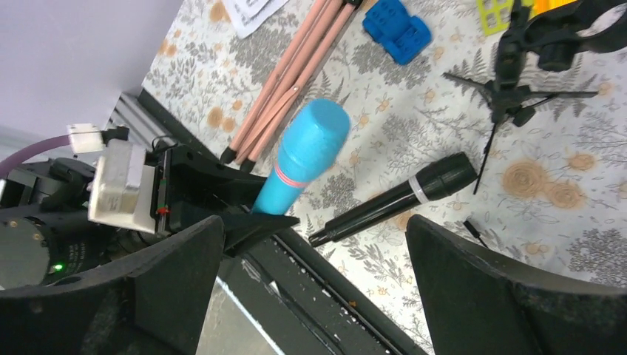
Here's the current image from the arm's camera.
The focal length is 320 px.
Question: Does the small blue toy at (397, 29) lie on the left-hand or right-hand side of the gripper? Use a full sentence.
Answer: Compared with the jaws, the small blue toy at (397, 29) is off to the right.

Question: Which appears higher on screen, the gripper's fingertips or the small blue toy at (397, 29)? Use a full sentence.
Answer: The small blue toy at (397, 29) is higher in the picture.

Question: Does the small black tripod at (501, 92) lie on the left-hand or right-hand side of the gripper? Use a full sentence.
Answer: Compared with the jaws, the small black tripod at (501, 92) is off to the right.

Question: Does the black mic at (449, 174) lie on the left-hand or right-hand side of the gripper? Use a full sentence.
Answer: Compared with the jaws, the black mic at (449, 174) is off to the right.

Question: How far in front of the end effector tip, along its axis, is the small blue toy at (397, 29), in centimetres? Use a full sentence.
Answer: Counting only the direction the gripper points, the small blue toy at (397, 29) is ahead of the jaw tips by 34.2 centimetres.

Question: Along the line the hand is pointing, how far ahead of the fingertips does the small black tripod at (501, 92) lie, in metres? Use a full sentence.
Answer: Ignoring sideways offset, the small black tripod at (501, 92) is ahead of the fingertips along the gripper's axis by 0.128 metres.

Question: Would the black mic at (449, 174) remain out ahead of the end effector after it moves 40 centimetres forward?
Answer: No

